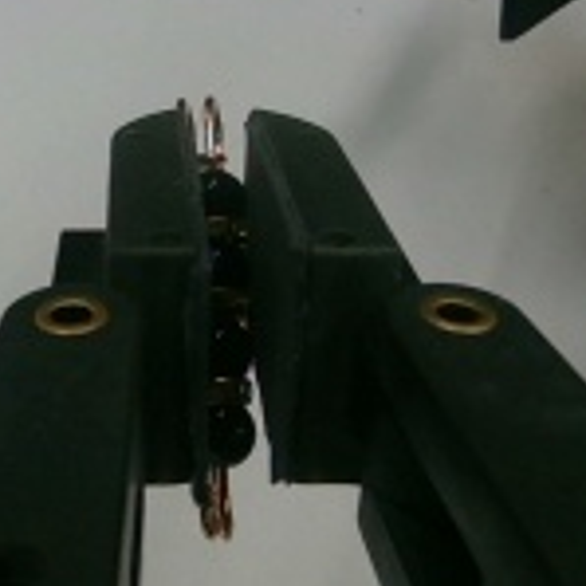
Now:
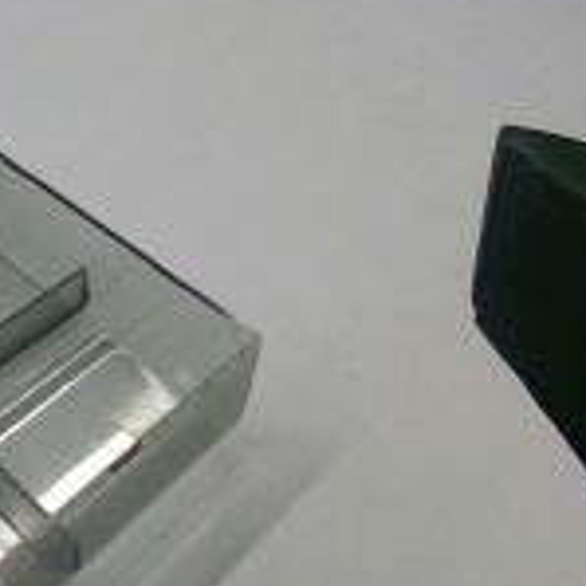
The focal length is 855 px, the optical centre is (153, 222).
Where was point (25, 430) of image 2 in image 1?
out of view
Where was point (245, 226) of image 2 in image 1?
out of view
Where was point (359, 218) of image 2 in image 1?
out of view
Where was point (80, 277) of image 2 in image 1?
out of view
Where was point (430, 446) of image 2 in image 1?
out of view
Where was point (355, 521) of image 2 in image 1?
out of view
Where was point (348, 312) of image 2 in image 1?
out of view
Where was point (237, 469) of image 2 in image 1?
out of view
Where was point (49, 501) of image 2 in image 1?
out of view
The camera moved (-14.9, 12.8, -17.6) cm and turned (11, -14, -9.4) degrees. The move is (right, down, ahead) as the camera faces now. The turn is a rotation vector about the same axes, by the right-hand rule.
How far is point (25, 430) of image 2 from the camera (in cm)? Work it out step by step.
Match in image 1: out of view, so can't triangulate
Depth by eye ≈ 23.7 cm
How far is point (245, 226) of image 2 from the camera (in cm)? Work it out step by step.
Match in image 1: out of view, so can't triangulate
Depth by eye ≈ 30.5 cm
